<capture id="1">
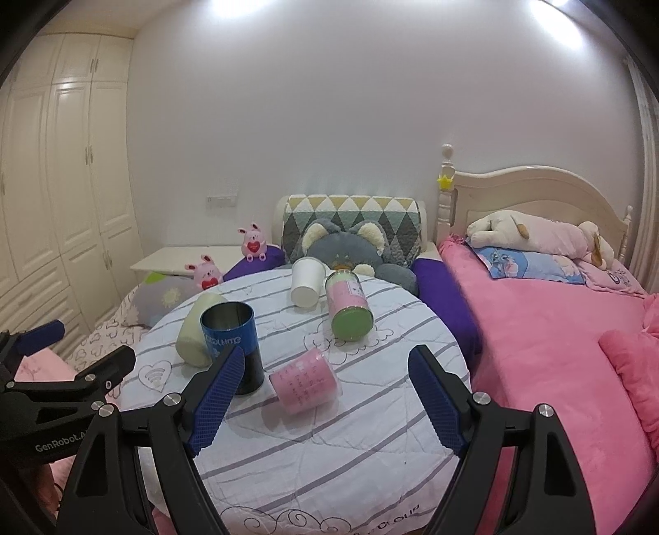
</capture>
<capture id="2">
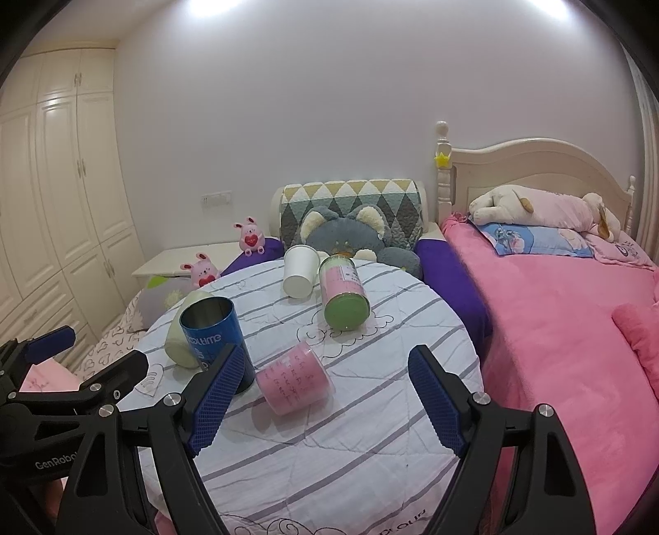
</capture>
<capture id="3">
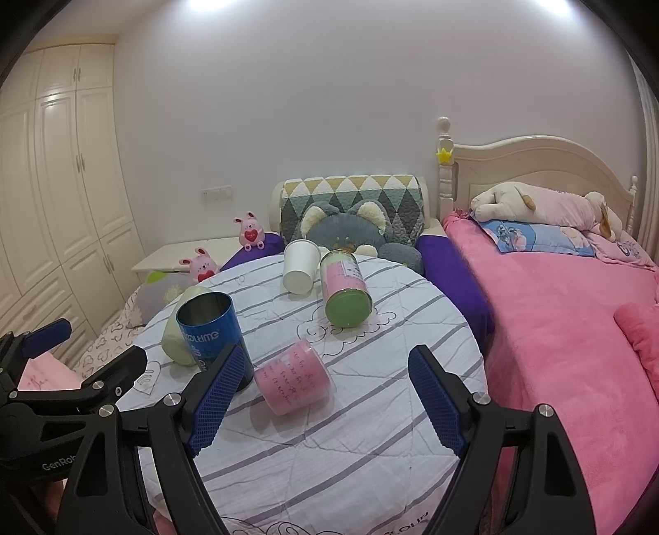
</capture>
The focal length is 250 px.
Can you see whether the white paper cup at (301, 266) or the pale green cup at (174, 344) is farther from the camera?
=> white paper cup
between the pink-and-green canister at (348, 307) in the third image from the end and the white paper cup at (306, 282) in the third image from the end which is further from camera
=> white paper cup
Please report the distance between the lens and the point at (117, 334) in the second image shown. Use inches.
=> 41.8
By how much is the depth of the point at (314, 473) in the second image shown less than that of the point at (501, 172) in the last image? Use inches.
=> 31.0
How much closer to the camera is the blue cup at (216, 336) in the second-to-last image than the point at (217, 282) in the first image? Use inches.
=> 21.0
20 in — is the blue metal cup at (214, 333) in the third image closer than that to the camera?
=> yes
